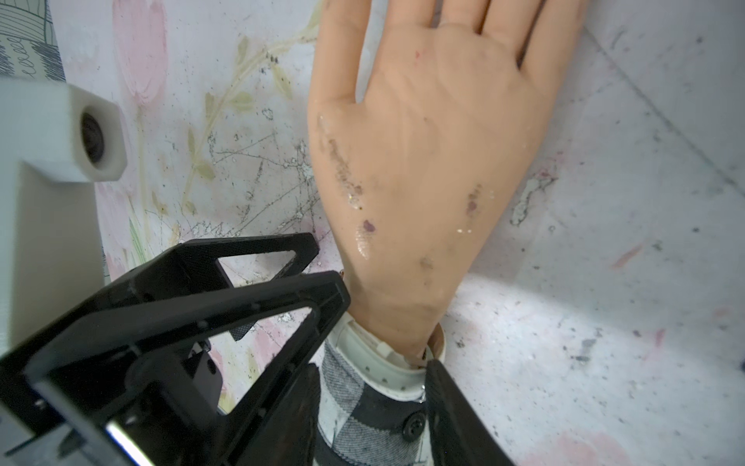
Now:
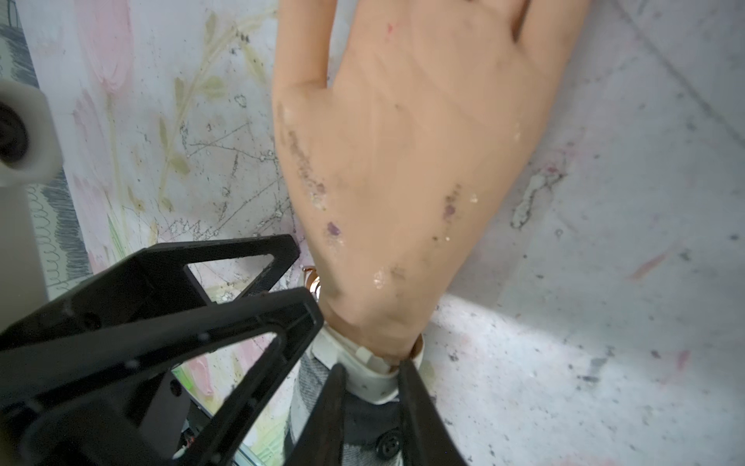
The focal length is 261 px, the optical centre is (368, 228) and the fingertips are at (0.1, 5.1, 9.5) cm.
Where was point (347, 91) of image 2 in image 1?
[380, 106]
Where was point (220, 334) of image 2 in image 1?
[268, 306]
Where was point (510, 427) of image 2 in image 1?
[512, 407]
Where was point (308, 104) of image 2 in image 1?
[346, 116]
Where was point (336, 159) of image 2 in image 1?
[373, 164]
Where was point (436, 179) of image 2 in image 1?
[460, 180]
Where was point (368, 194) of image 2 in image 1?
[401, 195]
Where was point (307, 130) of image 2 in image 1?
[345, 139]
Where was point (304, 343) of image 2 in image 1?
[334, 318]
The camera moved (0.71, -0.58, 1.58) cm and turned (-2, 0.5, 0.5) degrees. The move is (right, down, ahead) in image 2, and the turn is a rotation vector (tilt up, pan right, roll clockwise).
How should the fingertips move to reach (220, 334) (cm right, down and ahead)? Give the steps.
Same point in image 1: (268, 306)
Lens distortion: small
With the camera's turn undone = (268, 306) rotated by (2, -0.5, -0.5) degrees = (267, 297)
Shift in x = 267 - 220 = 47 px
Pixels from centre = 267 - 368 = -101 px
Depth = (focal length * move right - pixels from centre * move ahead) / shift = (261 * 0.71 - (-101) * 1.58) / 47 = (185.31 - (-159.58)) / 47 = 344.89 / 47 = 7.3 cm
Right of the camera: about -4.2 cm
Down from the camera: about 2.8 cm
From the fingertips = (right, down, depth) - fingertips = (-4.2, 2.8, 7.3) - (0.1, 5.1, 9.5) = (-4.3, -2.3, -2.2) cm
Between the fingers? no
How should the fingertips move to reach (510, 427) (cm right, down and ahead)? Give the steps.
Same point in image 1: (512, 407)
Lens distortion: small
With the camera's turn undone = (512, 407) rotated by (2, -0.5, -0.5) degrees = (507, 392)
Shift in y = 392 - 427 = -35 px
Pixels from centre = 392 - 228 = 164 px
Depth = (focal length * move down - pixels from centre * move ahead) / shift = (261 * (-0.58) - 164 * 1.58) / (-35) = (-151.38 - 259.12) / (-35) = -410.5 / (-35) = 11.7 cm
Right of the camera: about 6.3 cm
Down from the camera: about 8.3 cm
From the fingertips = (right, down, depth) - fingertips = (6.3, 8.3, 11.7) - (0.1, 5.1, 9.5) = (6.2, 3.2, 2.2) cm
Between the fingers? no
